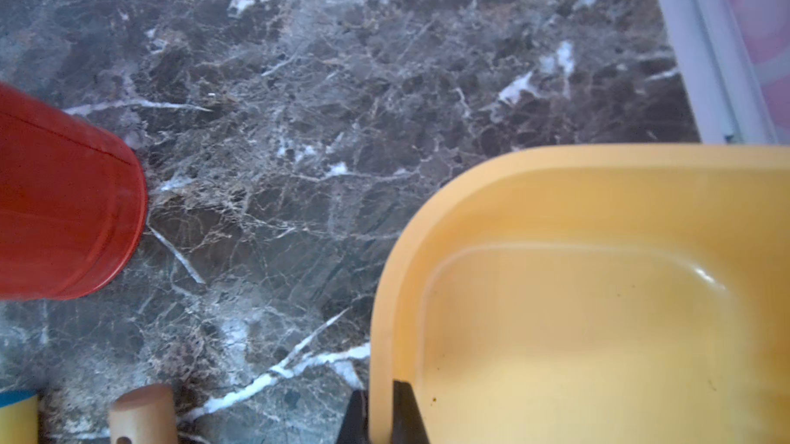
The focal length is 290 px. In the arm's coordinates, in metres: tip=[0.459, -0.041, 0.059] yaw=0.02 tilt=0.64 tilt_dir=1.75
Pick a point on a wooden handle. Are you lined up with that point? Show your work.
Wooden handle: at (143, 417)
Where the gripper would land, going straight down: (385, 409)
Error right in the image ≈ -0.104 m
Error up in the image ≈ -0.015 m
Image right, in the arm's axes = (cos(yaw), sin(yaw)) = (cos(0.02), sin(0.02)) = (1.000, 0.020)
Image up, in the arm's axes = (-sin(yaw), cos(yaw)) = (-0.020, 1.000)
Move = error right * image right + error up * image up = -0.104 * (1.000, 0.020) + (-0.015) * (-0.020, 1.000) = (-0.104, -0.017) m
New position = tip + move = (0.459, -0.041) + (-0.104, -0.017) = (0.355, -0.058) m
Distance to move = sqrt((-0.104)^2 + (-0.017)^2) = 0.105 m
Lined up (within 0.02 m)? 0.105 >= 0.02, so no
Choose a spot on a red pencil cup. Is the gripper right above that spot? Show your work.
Red pencil cup: at (50, 179)
Where the gripper would land, going straight down: (385, 409)
Error right in the image ≈ -0.135 m
Error up in the image ≈ 0.076 m
Image right, in the arm's axes = (cos(yaw), sin(yaw)) = (cos(0.02), sin(0.02)) = (1.000, 0.020)
Image up, in the arm's axes = (-sin(yaw), cos(yaw)) = (-0.020, 1.000)
Move = error right * image right + error up * image up = -0.135 * (1.000, 0.020) + 0.076 * (-0.020, 1.000) = (-0.137, 0.073) m
New position = tip + move = (0.459, -0.041) + (-0.137, 0.073) = (0.322, 0.032) m
Distance to move = sqrt((-0.137)^2 + 0.073^2) = 0.155 m
Lined up (within 0.02 m)? 0.155 >= 0.02, so no
